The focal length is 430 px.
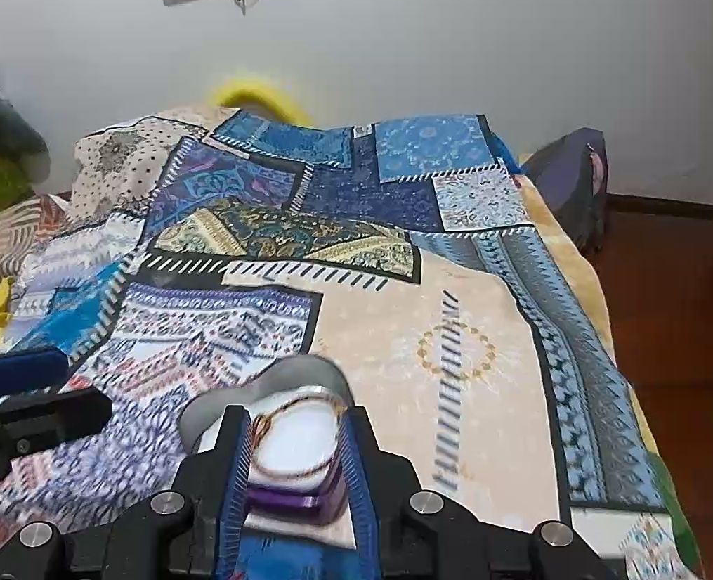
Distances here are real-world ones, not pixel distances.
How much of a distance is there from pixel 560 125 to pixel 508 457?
149.0cm

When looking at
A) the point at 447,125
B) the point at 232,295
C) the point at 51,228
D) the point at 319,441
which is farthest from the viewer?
the point at 51,228

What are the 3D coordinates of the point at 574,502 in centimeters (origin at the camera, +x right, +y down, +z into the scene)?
(12.0, 10.8, 19.0)

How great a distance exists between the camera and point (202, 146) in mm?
621

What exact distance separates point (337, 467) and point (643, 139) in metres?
1.777

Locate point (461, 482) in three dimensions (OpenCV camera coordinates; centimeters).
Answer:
(5.8, 9.9, 20.8)

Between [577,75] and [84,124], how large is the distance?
181.6cm

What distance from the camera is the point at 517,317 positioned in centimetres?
32.1

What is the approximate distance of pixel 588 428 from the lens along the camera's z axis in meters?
0.231

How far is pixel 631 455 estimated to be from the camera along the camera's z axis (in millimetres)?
218

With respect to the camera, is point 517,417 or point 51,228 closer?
point 517,417

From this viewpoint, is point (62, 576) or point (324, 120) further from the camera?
point (324, 120)

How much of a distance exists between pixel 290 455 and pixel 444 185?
1.682 ft

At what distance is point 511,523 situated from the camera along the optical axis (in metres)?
0.184

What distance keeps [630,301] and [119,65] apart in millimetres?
1883

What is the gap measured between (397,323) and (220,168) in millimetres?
422

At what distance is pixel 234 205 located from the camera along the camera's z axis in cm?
41.5

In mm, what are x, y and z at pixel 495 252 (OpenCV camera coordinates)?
(167, -45, 500)

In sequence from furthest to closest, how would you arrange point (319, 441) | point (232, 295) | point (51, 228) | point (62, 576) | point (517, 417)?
point (51, 228)
point (232, 295)
point (517, 417)
point (319, 441)
point (62, 576)

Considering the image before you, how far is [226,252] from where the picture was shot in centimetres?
36.2

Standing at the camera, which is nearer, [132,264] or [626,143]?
[132,264]

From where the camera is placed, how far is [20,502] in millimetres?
173

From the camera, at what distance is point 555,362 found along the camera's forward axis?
10.88 inches
